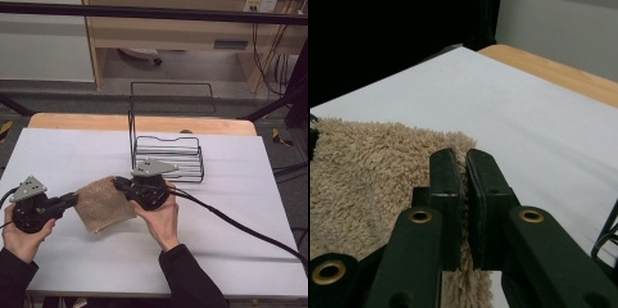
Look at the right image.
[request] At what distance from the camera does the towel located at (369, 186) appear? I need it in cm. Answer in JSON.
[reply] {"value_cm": 14}
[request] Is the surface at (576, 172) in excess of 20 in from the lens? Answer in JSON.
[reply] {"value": false}
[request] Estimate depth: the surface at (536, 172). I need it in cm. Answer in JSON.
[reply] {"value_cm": 29}
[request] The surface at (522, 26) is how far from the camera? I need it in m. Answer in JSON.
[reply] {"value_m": 1.49}
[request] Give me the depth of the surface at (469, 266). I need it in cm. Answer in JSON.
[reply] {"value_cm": 9}
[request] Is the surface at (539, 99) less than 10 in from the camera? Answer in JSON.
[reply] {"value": false}
